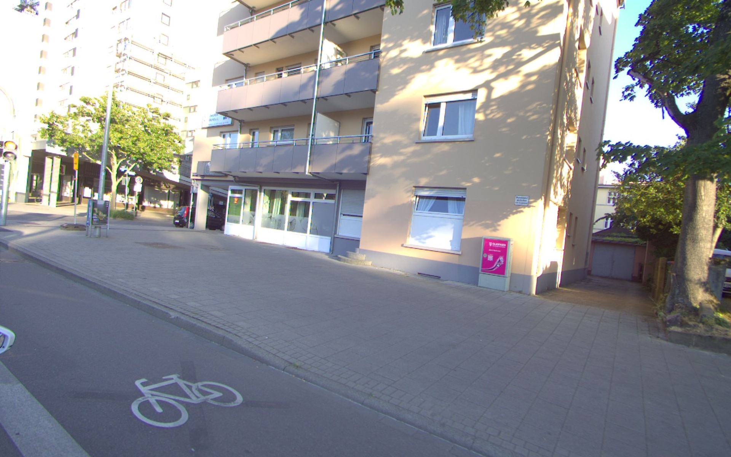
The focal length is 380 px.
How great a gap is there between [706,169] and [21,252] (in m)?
14.0

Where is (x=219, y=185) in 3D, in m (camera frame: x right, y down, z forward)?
(-8.17, -2.86, 20.84)

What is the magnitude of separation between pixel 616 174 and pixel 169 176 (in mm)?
39551

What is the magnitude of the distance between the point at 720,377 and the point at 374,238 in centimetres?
902

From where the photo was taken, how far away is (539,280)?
10.5 metres

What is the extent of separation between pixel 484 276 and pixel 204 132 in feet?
59.8

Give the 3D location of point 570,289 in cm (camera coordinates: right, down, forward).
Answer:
(728, 174, 1345)

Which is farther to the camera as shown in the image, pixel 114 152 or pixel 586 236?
pixel 114 152

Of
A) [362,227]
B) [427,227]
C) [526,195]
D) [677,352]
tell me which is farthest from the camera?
[362,227]

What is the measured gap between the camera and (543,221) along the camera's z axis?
10.2 m

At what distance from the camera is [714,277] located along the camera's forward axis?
8.41 metres

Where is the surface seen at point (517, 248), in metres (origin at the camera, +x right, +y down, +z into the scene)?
(3.98, 0.26, 9.95)

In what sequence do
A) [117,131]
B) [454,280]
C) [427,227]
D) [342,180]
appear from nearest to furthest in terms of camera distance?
[454,280] < [427,227] < [342,180] < [117,131]

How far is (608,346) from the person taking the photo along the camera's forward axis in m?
5.85

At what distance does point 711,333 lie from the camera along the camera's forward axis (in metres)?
6.16

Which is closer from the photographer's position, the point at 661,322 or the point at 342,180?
the point at 661,322

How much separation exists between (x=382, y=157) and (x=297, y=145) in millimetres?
5975

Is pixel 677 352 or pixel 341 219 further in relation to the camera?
pixel 341 219

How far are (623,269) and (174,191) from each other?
50432 millimetres

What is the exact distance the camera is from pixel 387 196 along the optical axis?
12.4m

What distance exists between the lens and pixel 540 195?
966 centimetres

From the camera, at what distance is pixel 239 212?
64.9 ft

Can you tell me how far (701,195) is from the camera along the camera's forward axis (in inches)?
288
